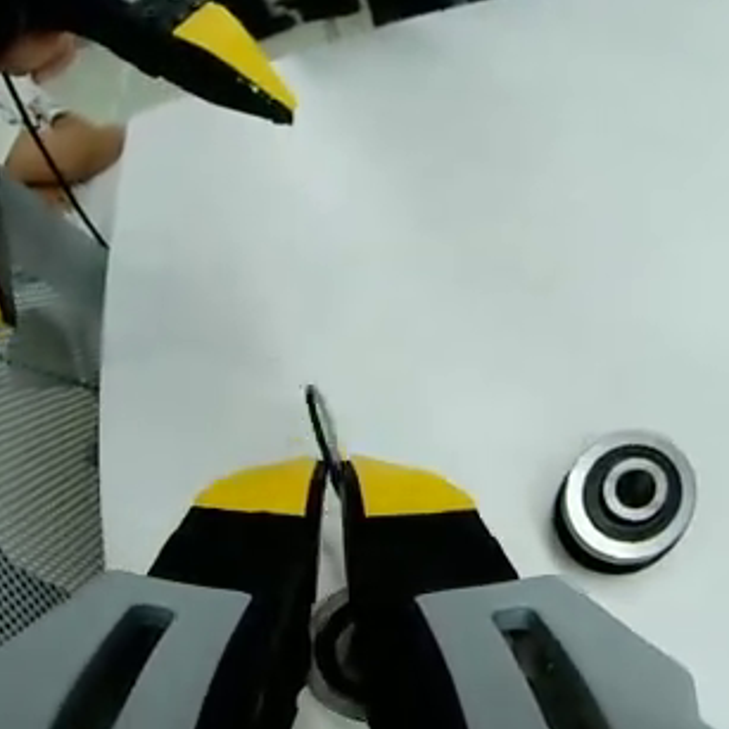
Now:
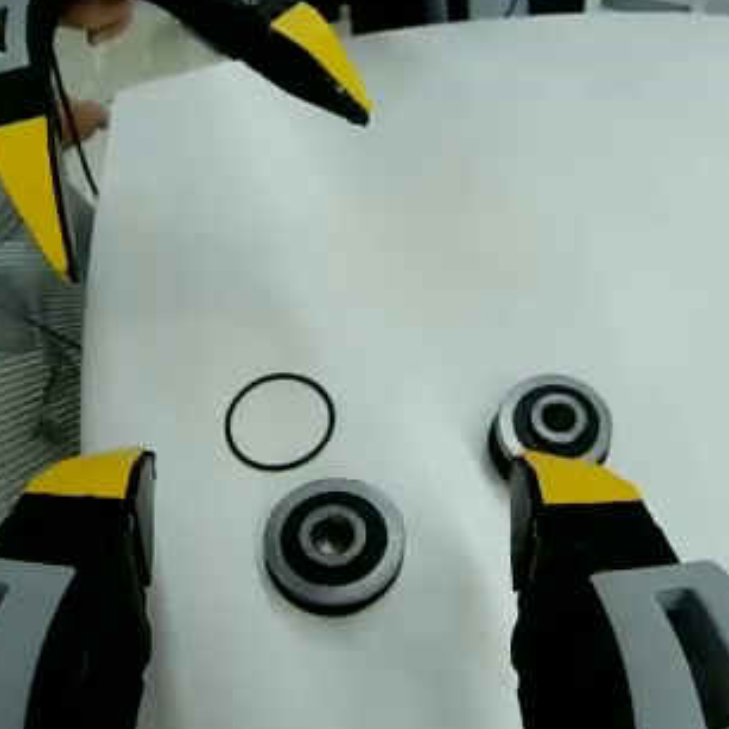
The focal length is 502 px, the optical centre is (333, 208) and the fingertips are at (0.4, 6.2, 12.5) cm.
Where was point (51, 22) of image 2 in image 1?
out of view
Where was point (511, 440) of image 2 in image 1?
[580, 519]
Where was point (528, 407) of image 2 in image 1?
[600, 476]
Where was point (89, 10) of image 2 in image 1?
[22, 51]
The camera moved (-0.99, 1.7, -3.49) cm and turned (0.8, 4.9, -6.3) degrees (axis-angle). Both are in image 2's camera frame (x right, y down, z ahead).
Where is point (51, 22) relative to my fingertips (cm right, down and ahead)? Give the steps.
Same point in image 1: out of view, so can't triangulate
Depth by eye ~ 16.3 cm
Right of the camera ~ -11.0 cm
Down from the camera ~ -7.2 cm
From the fingertips = (right, down, depth) - fingertips = (-11.0, -7.2, 16.3) - (0.4, 6.2, 12.5) = (-11.4, -13.4, 3.8) cm
Would closing now pinch that exact spot? no
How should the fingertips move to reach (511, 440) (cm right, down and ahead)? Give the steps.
Same point in image 1: (580, 519)
Lens distortion: too large to triangulate
Depth by eye ~ 14.2 cm
Right of the camera ~ 5.7 cm
Down from the camera ~ 7.5 cm
From the fingertips = (right, down, depth) - fingertips = (5.7, 7.5, 14.2) - (0.4, 6.2, 12.5) = (5.3, 1.3, 1.7) cm
Would closing now pinch that exact spot? no
